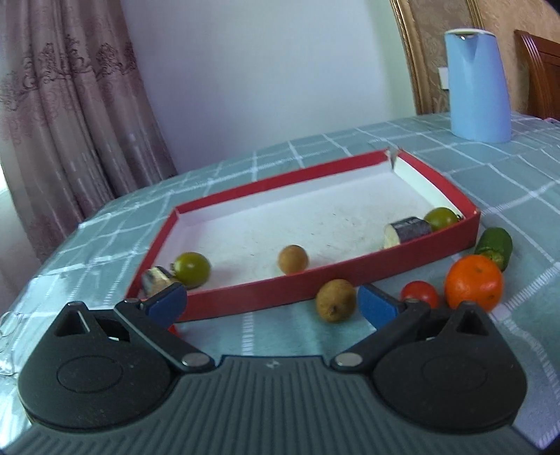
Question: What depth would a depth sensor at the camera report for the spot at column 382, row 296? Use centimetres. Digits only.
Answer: 10.9

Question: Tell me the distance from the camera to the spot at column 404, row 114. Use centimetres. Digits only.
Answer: 95.5

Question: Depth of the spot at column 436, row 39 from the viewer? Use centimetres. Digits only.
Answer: 66.8

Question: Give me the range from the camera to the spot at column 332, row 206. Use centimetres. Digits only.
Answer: 30.1

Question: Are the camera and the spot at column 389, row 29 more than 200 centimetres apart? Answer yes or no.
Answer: no

